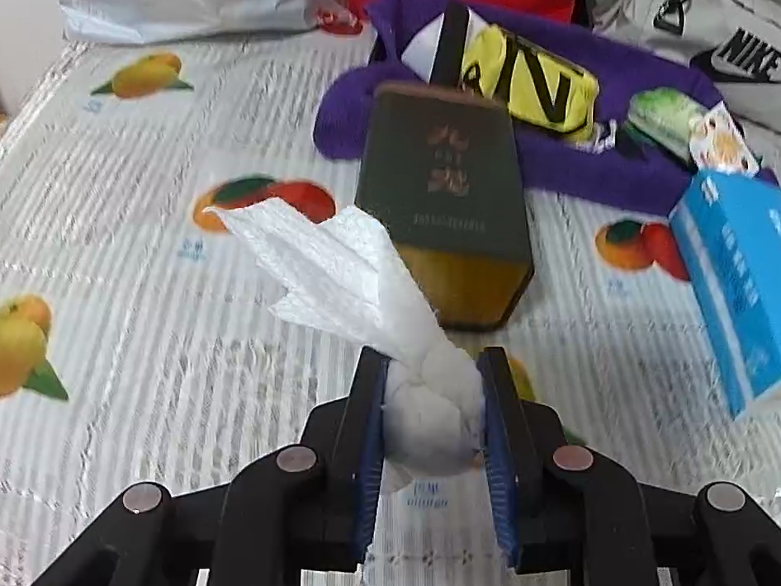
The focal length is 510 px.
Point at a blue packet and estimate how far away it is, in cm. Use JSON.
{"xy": [752, 280], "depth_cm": 24.4}
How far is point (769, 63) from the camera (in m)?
0.448
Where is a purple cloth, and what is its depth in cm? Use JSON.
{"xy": [591, 177], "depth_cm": 32.6}
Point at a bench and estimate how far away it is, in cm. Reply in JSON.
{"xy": [125, 453], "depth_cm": 17.5}
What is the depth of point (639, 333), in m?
0.273
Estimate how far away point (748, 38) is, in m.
0.433
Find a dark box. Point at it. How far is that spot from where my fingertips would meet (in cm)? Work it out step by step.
Where the fingertips would meet: pixel (429, 365), depth ~ 13.1 cm
Dark box: pixel (439, 189), depth ~ 22.7 cm
Ahead = object depth - fingertip depth = 22.7 - 13.1 = 9.6 cm
Right of the fingertips ~ 0.4 cm
Down from the fingertips ~ -5.4 cm
Straight-line distance = sqrt(ahead**2 + right**2 + down**2) = sqrt(9.6**2 + 0.4**2 + (-5.4)**2) = 11.0 cm
